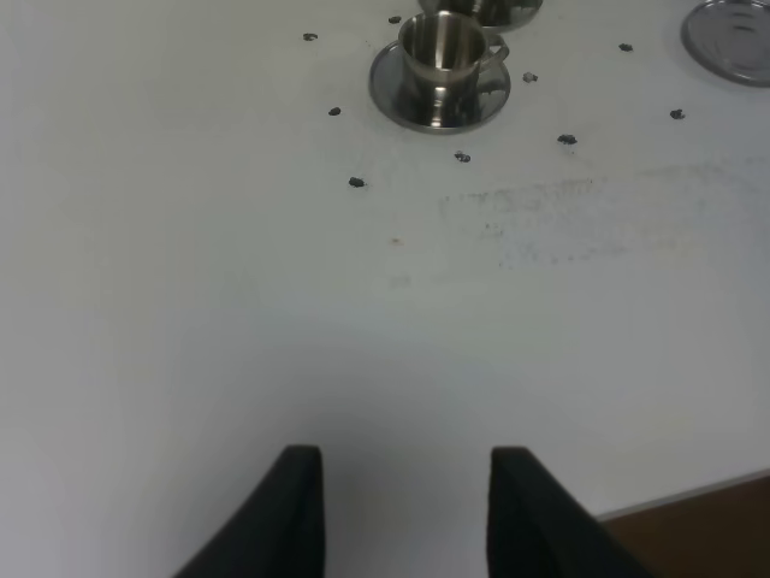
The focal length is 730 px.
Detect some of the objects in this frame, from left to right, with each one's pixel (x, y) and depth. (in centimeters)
- metal saucer: [389, 89]; 47.6 cm
- metal cup: [445, 53]; 47.5 cm
- metal saucer: [730, 39]; 51.7 cm

